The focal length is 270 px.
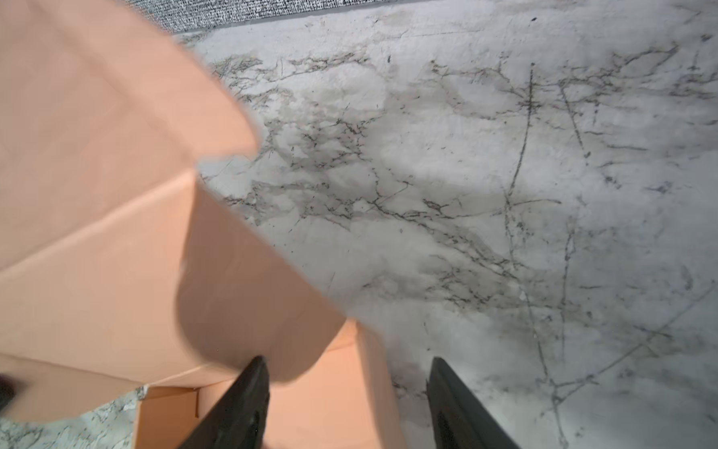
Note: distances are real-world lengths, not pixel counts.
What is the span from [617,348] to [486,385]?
0.204 ft

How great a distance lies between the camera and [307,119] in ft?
0.852

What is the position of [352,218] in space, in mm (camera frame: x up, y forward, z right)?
(4, 206, -5)

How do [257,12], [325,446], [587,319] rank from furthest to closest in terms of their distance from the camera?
[257,12] → [325,446] → [587,319]

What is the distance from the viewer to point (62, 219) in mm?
50

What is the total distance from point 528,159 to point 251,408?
0.630 feet

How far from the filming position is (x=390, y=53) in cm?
25.1

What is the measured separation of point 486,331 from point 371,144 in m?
0.149

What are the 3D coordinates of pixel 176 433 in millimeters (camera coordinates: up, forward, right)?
(-126, 172, -118)

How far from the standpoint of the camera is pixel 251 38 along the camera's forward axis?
0.347 m

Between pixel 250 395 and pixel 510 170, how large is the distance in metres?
0.181

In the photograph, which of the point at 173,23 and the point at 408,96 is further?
the point at 173,23

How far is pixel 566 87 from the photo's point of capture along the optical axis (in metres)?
0.183

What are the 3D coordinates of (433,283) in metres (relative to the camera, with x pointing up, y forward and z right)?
(-0.034, 0.171, 0.046)

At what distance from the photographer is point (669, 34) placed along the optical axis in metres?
0.173

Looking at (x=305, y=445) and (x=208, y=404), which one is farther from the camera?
(x=208, y=404)

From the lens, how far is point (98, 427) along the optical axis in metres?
0.228

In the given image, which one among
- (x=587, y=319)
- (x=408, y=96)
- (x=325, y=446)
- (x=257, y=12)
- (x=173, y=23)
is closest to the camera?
(x=587, y=319)

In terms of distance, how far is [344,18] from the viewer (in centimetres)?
29.3

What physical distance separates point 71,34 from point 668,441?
0.224m

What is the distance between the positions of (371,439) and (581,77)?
24.9 centimetres

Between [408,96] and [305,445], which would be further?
[408,96]

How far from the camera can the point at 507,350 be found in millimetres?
148
